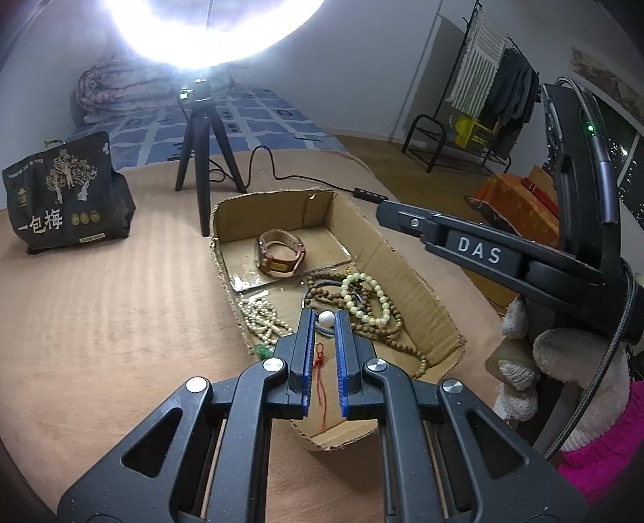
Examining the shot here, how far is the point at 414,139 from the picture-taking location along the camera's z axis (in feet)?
6.63

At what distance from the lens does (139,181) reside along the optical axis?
34.5 cm

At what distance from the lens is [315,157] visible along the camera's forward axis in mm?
535

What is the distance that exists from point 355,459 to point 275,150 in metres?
0.56

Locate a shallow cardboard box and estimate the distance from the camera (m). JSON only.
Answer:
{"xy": [407, 278], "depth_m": 0.251}

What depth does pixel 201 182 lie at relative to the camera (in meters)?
0.28

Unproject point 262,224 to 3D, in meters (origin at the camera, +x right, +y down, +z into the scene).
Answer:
(-0.075, -0.037, 0.302)

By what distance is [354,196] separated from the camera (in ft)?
1.47

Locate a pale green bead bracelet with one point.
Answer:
(368, 298)

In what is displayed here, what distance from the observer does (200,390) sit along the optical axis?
6.2 cm

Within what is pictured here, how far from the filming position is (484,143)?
1718 millimetres

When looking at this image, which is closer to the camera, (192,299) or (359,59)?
(192,299)

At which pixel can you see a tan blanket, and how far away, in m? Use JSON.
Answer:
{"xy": [121, 302], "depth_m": 0.199}

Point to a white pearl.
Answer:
[326, 319]

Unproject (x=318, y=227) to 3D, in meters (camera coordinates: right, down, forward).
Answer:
(-0.005, -0.038, 0.349)

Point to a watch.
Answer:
(280, 252)

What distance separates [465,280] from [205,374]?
0.39 meters

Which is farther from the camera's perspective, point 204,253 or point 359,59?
point 359,59

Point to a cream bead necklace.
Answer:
(262,322)

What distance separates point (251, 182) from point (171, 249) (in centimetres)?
19.6

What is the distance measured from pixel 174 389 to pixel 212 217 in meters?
0.17

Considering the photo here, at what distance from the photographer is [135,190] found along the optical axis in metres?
0.33

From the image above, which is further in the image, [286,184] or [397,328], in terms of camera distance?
[286,184]
